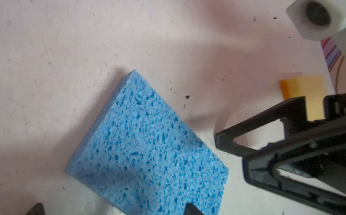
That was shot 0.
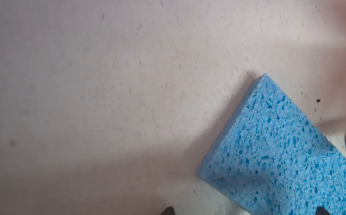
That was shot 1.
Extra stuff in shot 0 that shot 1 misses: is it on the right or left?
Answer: right
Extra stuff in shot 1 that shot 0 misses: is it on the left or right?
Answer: left
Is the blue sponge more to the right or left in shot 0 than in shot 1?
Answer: left
